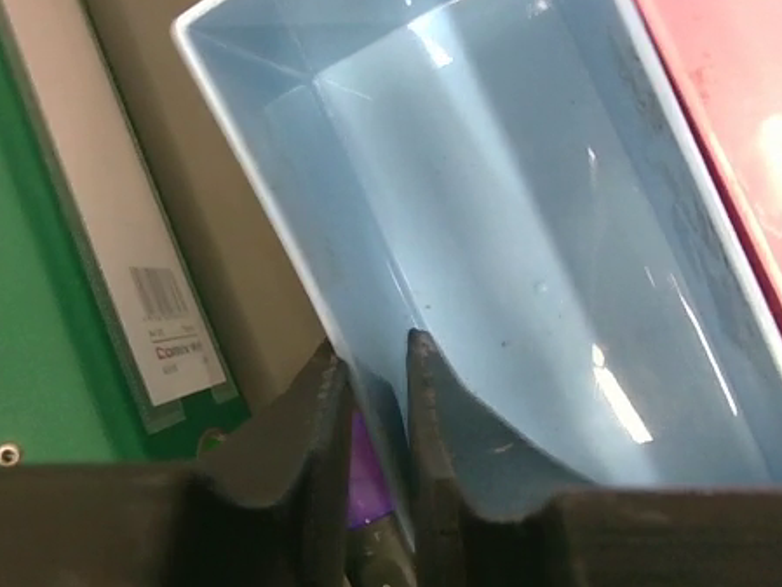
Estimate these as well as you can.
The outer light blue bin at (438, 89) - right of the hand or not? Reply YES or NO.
YES

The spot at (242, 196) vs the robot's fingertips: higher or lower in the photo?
higher

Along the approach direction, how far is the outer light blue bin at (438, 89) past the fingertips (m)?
0.095 m

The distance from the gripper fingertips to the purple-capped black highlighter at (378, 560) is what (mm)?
100 mm

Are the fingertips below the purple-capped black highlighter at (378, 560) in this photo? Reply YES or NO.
NO

